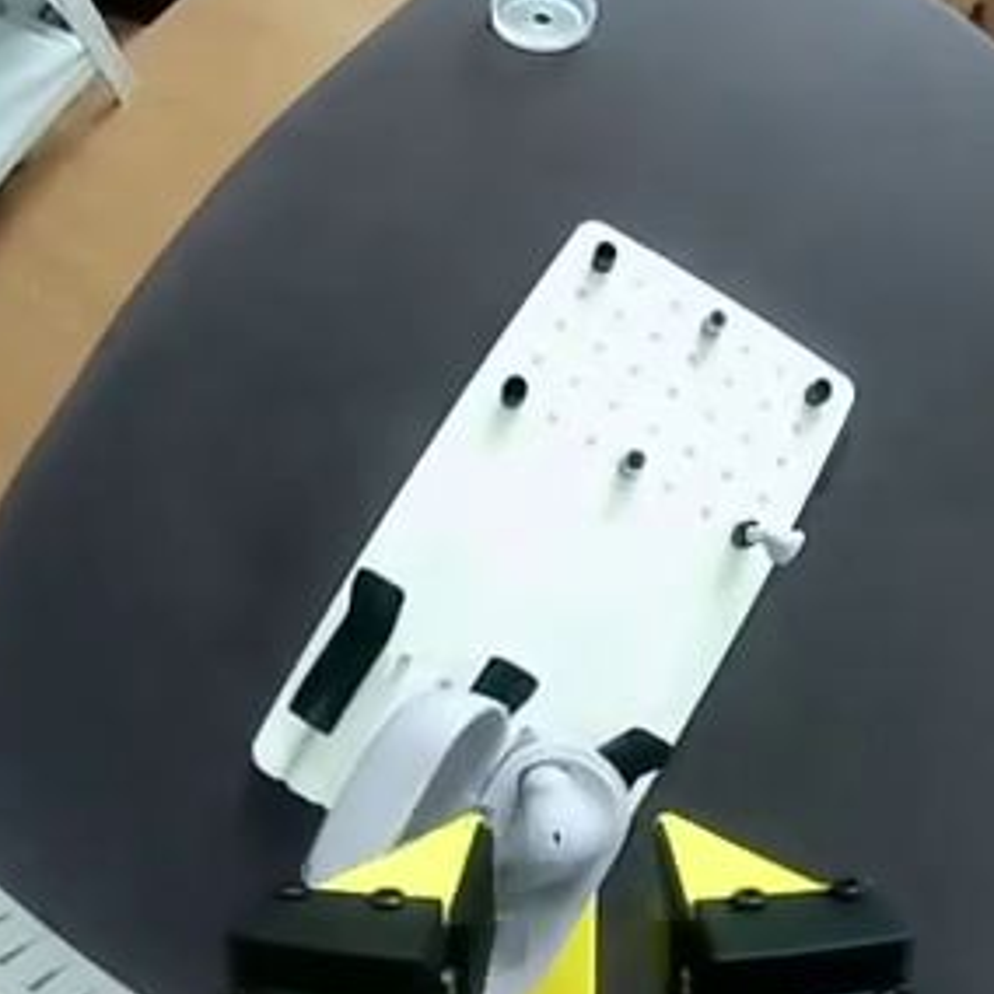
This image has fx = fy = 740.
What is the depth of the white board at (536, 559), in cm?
32.2
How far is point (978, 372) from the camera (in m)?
0.363
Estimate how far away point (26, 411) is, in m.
0.963
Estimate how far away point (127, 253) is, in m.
1.006
